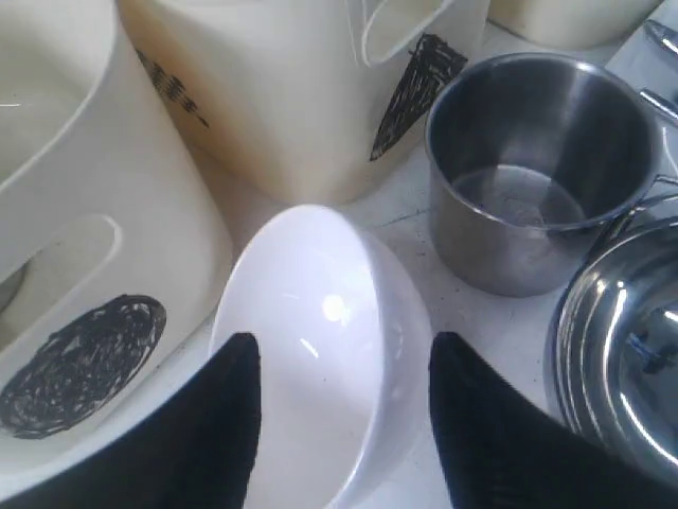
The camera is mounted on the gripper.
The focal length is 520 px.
the surface at (494,279)/the surface at (635,202) closer to camera: surface at (635,202)
nearer to lens (the surface at (531,72) / the surface at (517,487)): surface at (517,487)
the surface at (308,203) depth value (mm): 266
front-most of the surface at (356,150), the surface at (135,277): surface at (135,277)
spatial distance the surface at (635,202) to the surface at (517,487) (mm): 139
the surface at (308,203) to the surface at (494,279) dist (mm): 98
